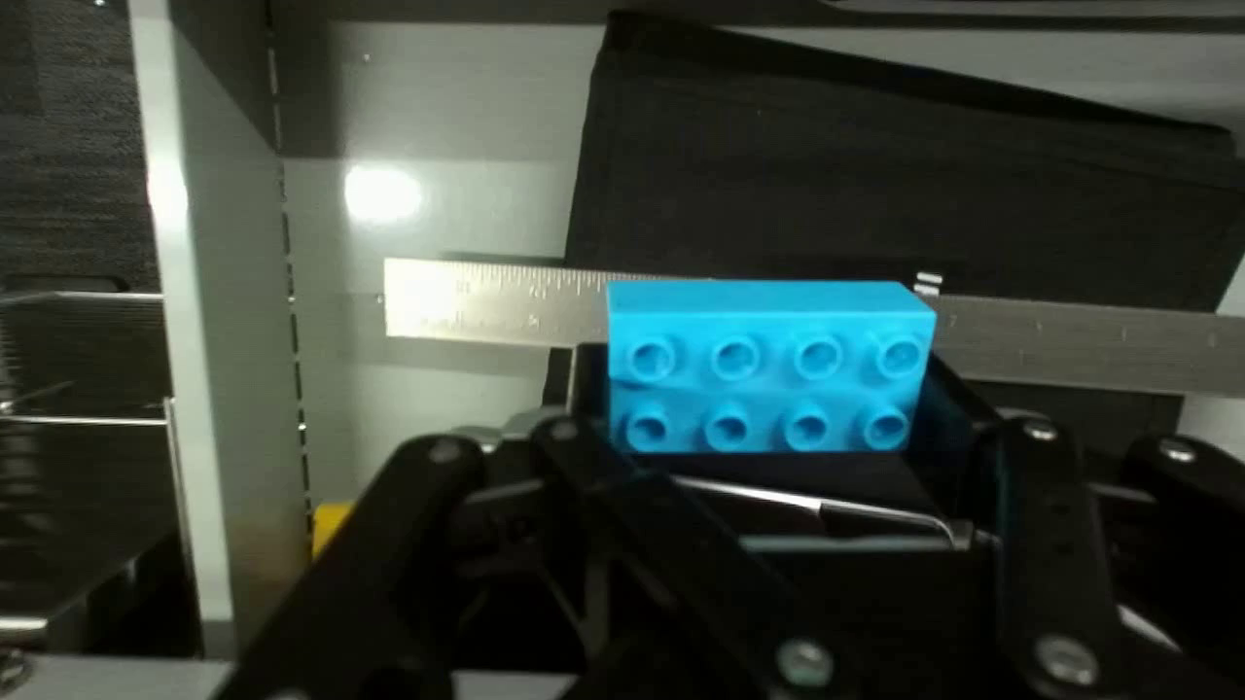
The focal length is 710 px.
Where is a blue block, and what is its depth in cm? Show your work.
Location: (759, 366)
Endpoints: (609, 366), (925, 366)
Apparent span = 925 - 609 = 316 px
Real span ~ 6.4 cm
Depth = focal length * real span / apparent span = 710 * 6.4 / 316 = 14.4 cm
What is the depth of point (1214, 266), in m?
0.243
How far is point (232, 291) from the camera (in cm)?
21.8
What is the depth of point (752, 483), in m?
0.256
